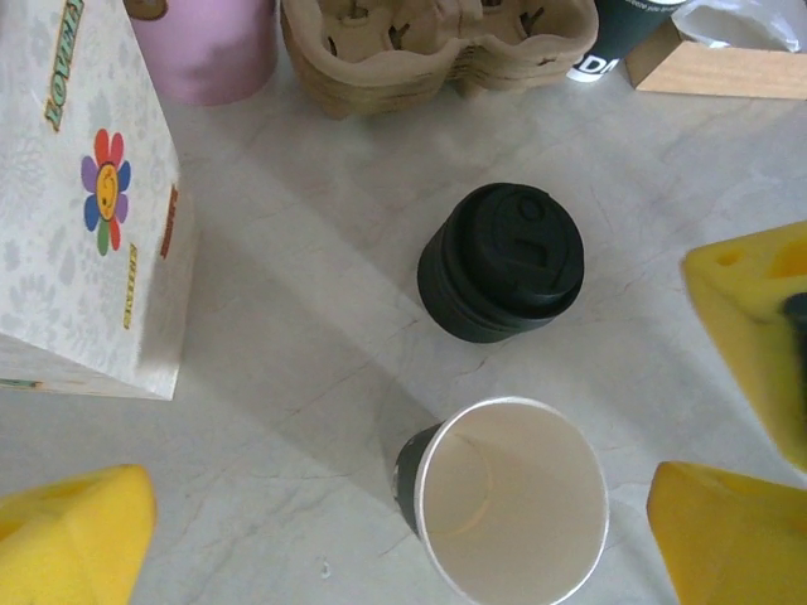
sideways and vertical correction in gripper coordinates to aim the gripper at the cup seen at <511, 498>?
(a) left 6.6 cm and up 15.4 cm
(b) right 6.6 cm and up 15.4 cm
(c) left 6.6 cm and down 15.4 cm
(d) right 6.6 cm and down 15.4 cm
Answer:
d
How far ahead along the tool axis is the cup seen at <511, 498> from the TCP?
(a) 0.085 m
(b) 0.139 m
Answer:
b
